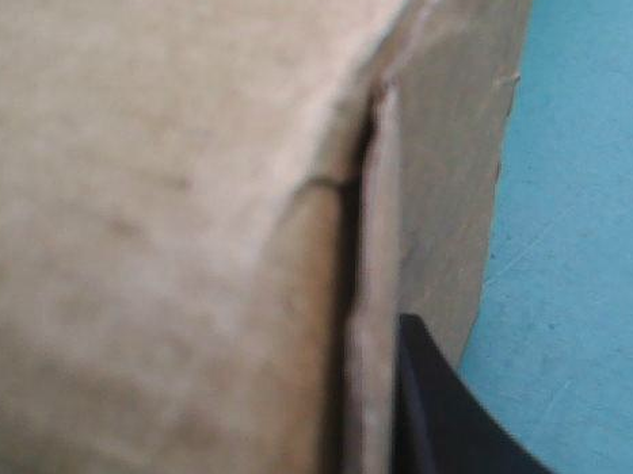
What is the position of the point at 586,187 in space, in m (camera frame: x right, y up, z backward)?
(0.101, 0.018, -0.244)

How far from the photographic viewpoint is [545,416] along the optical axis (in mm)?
220

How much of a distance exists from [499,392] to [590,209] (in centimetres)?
7.5

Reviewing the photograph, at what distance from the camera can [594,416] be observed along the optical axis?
8.55 inches

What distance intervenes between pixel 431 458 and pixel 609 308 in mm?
176

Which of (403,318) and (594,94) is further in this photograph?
(594,94)

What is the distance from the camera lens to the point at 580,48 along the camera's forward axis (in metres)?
0.266

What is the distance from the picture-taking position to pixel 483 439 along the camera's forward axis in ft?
0.265

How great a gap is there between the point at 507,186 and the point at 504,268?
33mm

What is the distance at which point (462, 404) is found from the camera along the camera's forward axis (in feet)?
0.291

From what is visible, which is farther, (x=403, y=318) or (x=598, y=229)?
(x=598, y=229)

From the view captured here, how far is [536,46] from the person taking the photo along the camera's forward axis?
0.269 metres

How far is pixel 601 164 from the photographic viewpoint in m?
0.247

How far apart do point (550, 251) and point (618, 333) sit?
3.5 cm

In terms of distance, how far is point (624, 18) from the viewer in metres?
0.268

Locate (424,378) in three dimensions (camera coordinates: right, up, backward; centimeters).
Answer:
(1.5, -2.0, -9.5)

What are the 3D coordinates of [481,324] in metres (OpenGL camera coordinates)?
(0.058, -0.030, -0.233)

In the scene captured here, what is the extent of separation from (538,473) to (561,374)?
16.2cm

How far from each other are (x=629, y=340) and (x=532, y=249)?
0.043 m

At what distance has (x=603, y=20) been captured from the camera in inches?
10.58
